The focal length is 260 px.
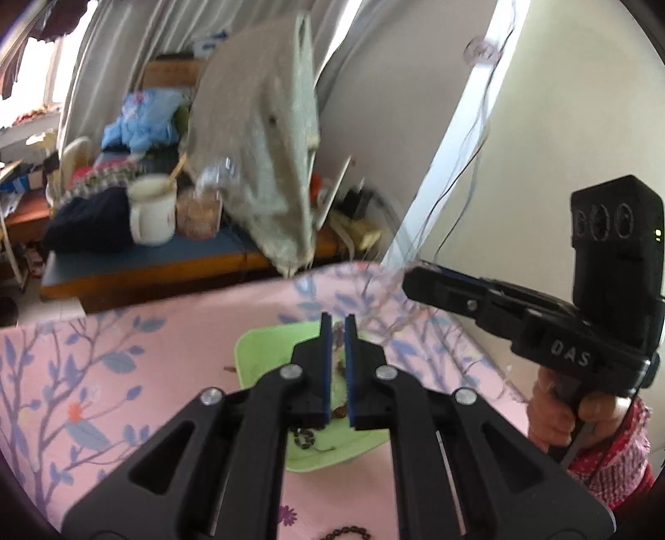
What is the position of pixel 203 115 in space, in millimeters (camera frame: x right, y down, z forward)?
(-336, -371, 507)

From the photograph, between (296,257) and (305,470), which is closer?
(305,470)

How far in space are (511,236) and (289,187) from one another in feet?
1.52

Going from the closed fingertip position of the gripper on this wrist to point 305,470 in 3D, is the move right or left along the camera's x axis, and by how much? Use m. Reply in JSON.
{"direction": "left", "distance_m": 0.027}

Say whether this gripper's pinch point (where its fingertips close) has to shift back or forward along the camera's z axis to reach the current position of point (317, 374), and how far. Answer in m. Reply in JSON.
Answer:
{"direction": "back", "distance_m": 0.052}

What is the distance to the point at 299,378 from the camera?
0.07 meters

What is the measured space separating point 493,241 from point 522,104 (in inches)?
13.13

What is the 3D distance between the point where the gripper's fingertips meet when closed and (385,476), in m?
0.24

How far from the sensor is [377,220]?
0.57 meters

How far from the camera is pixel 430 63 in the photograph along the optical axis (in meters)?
0.39

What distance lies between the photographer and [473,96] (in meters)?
0.38

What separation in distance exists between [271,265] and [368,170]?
32.6 centimetres

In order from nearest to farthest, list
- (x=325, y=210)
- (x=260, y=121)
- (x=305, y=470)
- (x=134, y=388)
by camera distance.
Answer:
(x=305, y=470) < (x=134, y=388) < (x=260, y=121) < (x=325, y=210)

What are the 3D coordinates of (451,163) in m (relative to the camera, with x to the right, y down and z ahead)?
(0.254, -0.218, 0.494)

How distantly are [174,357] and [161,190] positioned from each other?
24.6 cm

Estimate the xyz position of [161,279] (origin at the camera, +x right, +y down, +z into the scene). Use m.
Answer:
(-0.269, 0.027, 0.326)

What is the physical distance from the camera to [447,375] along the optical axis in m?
0.37

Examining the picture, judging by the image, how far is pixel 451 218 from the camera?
57.8 centimetres

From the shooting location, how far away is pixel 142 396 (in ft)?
0.66

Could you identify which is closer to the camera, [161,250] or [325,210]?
[161,250]

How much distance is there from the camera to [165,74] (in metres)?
0.74

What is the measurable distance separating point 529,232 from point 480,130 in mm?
252

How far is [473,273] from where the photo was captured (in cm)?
54.4

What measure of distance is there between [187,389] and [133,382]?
7.2cm

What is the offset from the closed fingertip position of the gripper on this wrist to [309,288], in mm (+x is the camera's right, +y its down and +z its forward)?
(-48, 12, 319)

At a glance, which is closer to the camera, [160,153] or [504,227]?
[504,227]

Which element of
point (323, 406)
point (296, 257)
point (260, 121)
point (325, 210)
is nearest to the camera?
point (323, 406)
